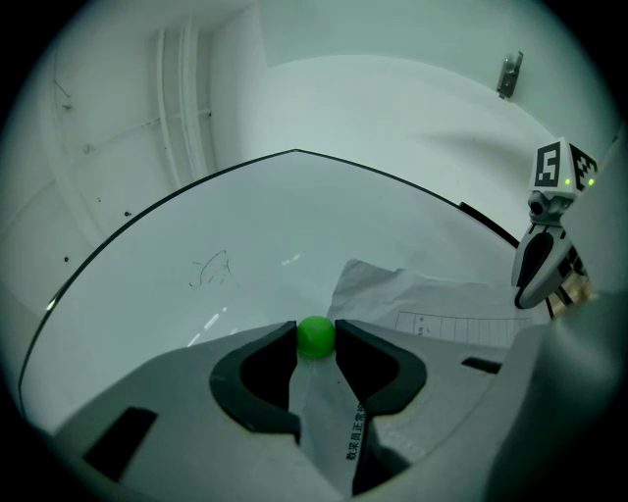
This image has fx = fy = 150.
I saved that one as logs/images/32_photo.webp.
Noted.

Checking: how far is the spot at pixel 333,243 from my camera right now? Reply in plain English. Close to 167 millimeters.
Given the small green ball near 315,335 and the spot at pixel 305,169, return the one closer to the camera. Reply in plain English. The small green ball near 315,335 sits closer.
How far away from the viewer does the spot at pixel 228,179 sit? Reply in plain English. Roughly 281 millimeters from the viewpoint.
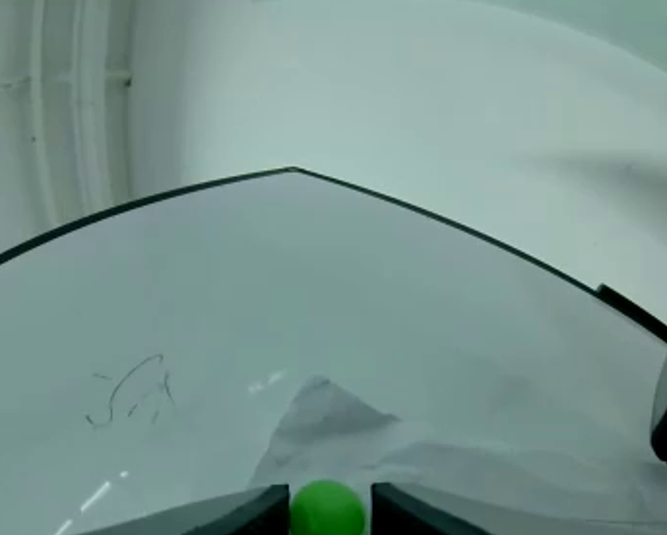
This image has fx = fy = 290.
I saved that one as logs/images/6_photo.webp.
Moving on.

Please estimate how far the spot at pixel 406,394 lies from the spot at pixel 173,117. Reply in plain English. That's roughly 1830 millimeters.
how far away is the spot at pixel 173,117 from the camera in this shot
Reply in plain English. Approximately 1460 millimeters.
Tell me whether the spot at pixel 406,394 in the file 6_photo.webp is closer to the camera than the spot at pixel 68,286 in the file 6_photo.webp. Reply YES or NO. YES
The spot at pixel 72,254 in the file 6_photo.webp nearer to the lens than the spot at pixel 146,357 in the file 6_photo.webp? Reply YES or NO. NO
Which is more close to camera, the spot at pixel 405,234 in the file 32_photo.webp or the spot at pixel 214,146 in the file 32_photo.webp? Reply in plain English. the spot at pixel 405,234 in the file 32_photo.webp
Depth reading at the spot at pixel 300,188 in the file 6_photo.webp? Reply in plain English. Approximately 466 millimeters.
